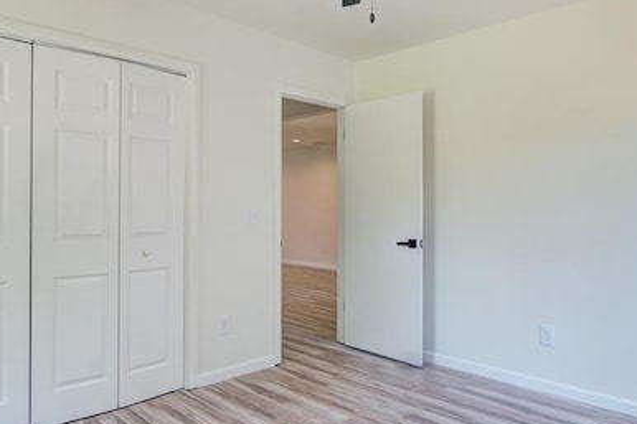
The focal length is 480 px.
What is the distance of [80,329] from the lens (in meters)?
2.58

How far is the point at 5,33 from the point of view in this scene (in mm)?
2266

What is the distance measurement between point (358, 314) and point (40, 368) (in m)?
2.38

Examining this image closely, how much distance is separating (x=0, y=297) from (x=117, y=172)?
2.88ft

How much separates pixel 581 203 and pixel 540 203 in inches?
9.4

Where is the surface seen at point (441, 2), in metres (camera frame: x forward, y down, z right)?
(2.94, -1.28, 0.74)

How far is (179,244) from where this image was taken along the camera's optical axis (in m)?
3.01

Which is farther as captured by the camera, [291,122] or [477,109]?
[291,122]

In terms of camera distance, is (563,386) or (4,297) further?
(563,386)

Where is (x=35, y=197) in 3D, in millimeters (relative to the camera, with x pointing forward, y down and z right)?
(2382, -77, -1469)

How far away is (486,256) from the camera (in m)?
3.45

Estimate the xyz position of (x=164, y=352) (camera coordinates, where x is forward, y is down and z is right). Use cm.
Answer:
(295, 88, -97)

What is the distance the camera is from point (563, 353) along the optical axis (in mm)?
3114

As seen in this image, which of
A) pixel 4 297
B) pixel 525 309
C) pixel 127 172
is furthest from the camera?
pixel 525 309

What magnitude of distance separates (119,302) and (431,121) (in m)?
2.58

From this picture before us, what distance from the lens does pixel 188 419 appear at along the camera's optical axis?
2.64m

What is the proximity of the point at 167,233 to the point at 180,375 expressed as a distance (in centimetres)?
92

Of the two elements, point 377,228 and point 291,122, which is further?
point 291,122

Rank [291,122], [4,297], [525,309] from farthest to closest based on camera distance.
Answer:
1. [291,122]
2. [525,309]
3. [4,297]

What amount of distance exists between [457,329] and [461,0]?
7.38 ft

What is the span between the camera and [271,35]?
3.47 meters

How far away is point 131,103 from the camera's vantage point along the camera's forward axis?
9.04 feet

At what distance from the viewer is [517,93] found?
10.8 ft
